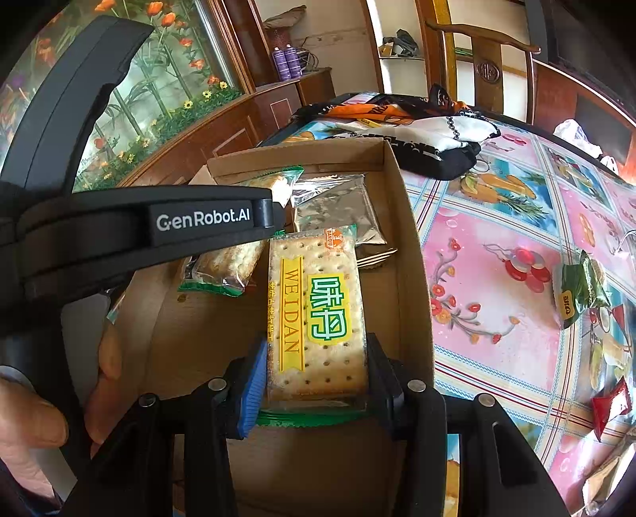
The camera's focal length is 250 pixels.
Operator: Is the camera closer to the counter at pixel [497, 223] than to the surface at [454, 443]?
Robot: Nope.
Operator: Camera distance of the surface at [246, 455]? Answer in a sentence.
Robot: In this image, the depth of the surface at [246, 455] is roughly 11.0 cm.
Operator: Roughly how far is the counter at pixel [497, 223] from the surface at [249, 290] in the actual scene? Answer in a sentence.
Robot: The 3D distance between the counter at pixel [497, 223] and the surface at [249, 290] comes to 21.2 cm.
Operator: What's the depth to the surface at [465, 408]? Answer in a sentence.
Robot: The surface at [465, 408] sits 6.4 cm from the camera.
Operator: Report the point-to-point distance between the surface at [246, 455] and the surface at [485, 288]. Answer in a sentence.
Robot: The direct distance between the surface at [246, 455] and the surface at [485, 288] works out to 18.5 cm.
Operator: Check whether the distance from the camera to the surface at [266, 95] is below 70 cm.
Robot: Nope.
